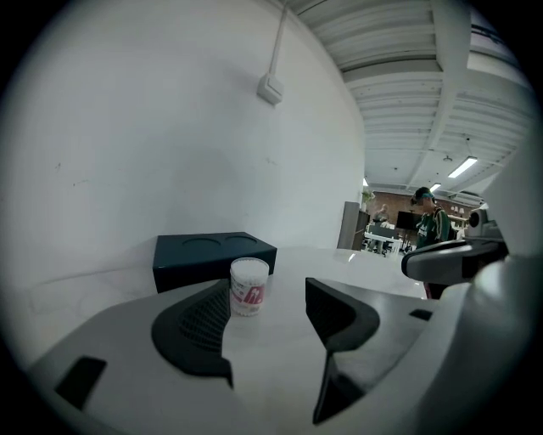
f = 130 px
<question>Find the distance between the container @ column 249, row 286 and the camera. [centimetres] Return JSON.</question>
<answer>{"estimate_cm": 15.4}</answer>
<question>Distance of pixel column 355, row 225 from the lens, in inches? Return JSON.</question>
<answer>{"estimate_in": 40.8}</answer>
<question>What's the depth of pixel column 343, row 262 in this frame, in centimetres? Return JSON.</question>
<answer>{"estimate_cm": 42.6}</answer>
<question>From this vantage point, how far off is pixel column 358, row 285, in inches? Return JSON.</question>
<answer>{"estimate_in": 10.8}</answer>
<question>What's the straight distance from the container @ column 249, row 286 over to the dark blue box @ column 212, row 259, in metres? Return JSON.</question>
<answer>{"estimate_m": 0.084}</answer>
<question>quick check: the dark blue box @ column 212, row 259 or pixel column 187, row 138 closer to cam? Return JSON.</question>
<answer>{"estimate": "dark blue box @ column 212, row 259"}</answer>
